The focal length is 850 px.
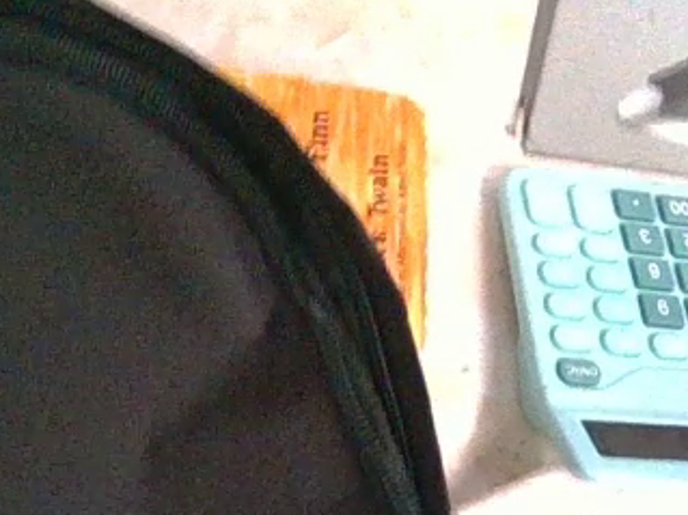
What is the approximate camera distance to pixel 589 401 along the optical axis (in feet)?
1.04

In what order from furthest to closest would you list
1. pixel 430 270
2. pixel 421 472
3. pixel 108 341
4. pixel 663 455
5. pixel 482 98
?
pixel 482 98 > pixel 430 270 > pixel 663 455 > pixel 108 341 > pixel 421 472

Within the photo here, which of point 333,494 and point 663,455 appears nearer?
point 333,494

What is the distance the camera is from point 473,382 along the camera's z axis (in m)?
0.34

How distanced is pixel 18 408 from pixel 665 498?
0.849ft

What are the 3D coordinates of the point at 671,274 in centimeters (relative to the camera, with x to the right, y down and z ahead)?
(13.4, 0.8, 36.2)

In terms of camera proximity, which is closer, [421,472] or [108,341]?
[421,472]

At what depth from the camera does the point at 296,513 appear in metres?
0.19

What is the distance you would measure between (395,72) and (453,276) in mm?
98

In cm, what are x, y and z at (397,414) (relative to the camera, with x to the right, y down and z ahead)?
(1.2, 3.7, 19.7)

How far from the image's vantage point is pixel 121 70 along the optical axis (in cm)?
23.0

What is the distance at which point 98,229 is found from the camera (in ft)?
0.73

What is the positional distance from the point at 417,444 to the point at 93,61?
133 millimetres

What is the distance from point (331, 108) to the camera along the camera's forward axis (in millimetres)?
334

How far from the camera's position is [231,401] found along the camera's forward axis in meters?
0.21

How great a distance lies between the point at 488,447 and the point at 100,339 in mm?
172

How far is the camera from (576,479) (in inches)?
11.88

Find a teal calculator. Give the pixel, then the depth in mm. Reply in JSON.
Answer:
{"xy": [686, 343], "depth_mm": 345}
